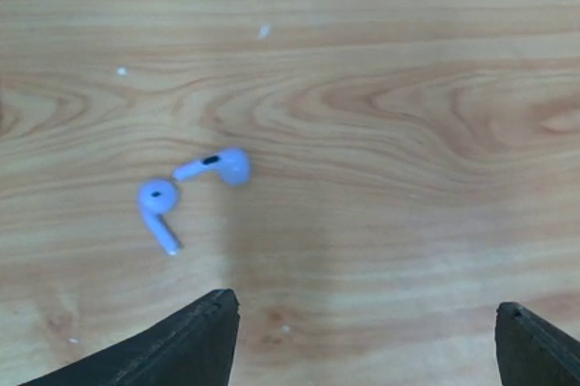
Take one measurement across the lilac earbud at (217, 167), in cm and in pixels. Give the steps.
Real span ≈ 3.0 cm
Edges: (179, 167), (249, 167)
Span in the image = 249 − 179 = 70 px
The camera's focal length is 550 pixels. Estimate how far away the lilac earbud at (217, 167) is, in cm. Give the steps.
Depth = focal length × real span / span in the image = 550 × 3.0 / 70 = 23.6 cm
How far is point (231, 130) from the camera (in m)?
0.24
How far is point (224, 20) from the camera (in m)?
0.24
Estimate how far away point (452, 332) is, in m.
0.26
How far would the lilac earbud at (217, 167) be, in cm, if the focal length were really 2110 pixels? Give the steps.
Depth = focal length × real span / span in the image = 2110 × 3.0 / 70 = 90.4 cm
